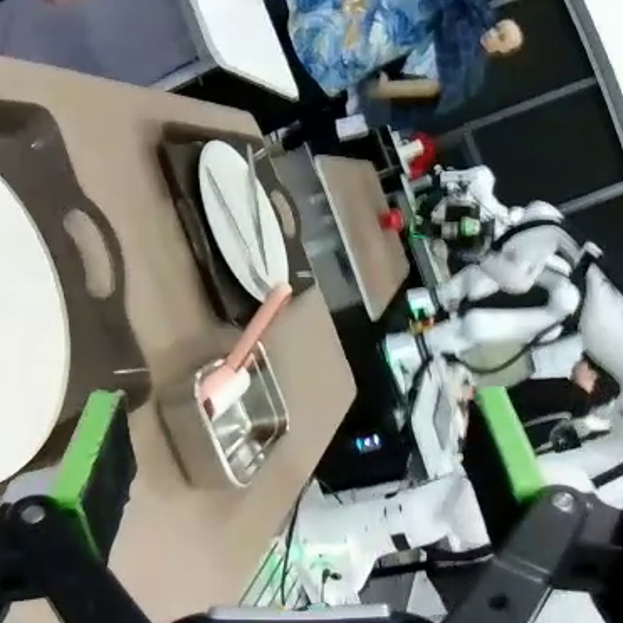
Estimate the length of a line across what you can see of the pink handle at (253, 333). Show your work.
Physical size ≈ 10.5 cm
Opposite edges: (231, 368), (286, 284)
Size in the image = √((286 - 231)² + (368 - 284)²) = 100 px
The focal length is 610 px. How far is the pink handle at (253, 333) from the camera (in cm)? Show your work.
Depth = focal length · physical size / size in the image = 610 · 10.5 / 100 = 64.0 cm
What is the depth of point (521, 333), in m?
2.20
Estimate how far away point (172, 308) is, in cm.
67.0
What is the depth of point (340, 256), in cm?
204.8
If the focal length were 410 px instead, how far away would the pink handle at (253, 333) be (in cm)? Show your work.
Depth = focal length · physical size / size in the image = 410 · 10.5 / 100 = 43.0 cm
